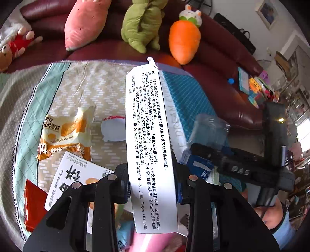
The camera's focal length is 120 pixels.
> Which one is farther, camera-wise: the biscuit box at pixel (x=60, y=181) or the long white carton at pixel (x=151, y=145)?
biscuit box
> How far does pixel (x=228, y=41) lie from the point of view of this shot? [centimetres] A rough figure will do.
77
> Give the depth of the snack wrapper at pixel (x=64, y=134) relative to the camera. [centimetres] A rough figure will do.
17
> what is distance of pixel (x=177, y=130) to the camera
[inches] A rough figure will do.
12
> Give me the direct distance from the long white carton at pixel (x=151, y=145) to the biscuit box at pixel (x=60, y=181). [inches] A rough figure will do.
5
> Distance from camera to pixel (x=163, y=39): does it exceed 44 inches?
no
